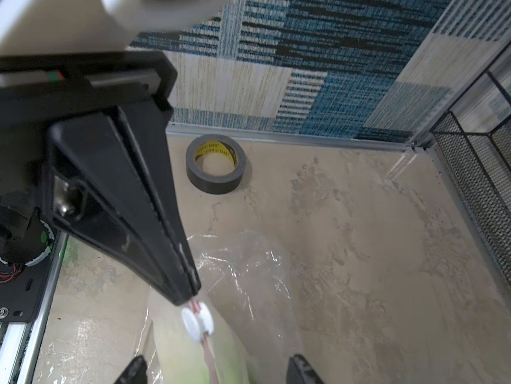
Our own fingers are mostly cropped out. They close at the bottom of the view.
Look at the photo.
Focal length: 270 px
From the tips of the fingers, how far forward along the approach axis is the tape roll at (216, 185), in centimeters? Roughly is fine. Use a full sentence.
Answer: In the pointing direction, the distance still to close between the jaws and the tape roll at (216, 185) is 37 centimeters.
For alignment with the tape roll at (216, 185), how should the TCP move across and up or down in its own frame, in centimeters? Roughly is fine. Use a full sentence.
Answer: Aligning the claw with the tape roll at (216, 185) in gripper coordinates takes 1 centimeter to the left and 6 centimeters down.
